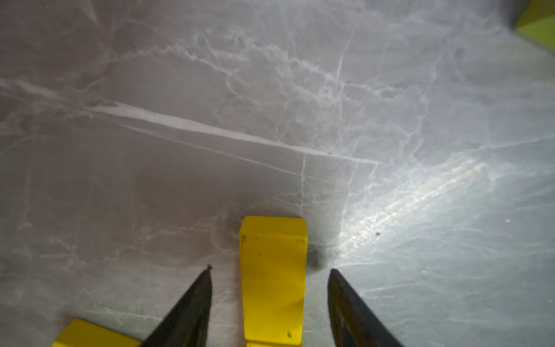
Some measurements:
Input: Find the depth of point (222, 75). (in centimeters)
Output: 8.2 centimeters.
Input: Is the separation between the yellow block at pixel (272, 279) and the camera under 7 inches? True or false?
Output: True.
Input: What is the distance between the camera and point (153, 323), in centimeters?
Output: 12.5 centimeters.
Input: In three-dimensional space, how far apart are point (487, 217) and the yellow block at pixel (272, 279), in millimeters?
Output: 101 millimeters.
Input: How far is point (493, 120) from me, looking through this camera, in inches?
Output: 3.0 inches.
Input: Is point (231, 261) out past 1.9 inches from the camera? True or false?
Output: True.
